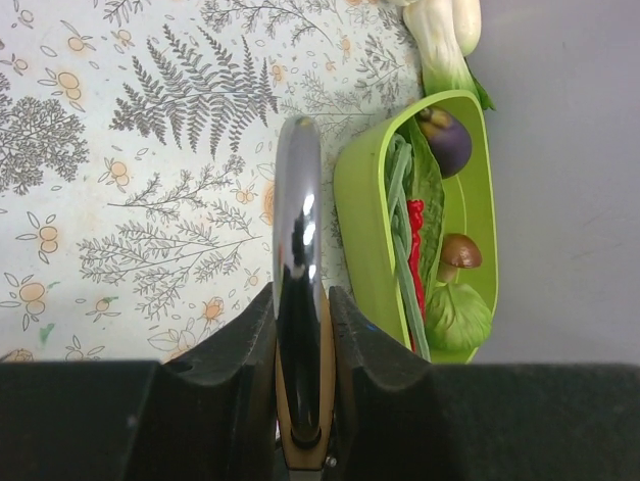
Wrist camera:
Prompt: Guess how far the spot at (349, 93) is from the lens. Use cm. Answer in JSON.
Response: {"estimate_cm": 45.4}

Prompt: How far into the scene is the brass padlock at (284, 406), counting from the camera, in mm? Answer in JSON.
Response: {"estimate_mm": 94}

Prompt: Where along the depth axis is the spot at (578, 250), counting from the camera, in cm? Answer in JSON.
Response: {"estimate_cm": 58.7}

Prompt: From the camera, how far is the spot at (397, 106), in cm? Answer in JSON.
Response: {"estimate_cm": 53.2}

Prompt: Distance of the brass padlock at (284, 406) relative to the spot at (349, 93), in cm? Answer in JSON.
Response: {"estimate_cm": 41.7}

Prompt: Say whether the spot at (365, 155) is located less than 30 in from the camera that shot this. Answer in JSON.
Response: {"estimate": true}

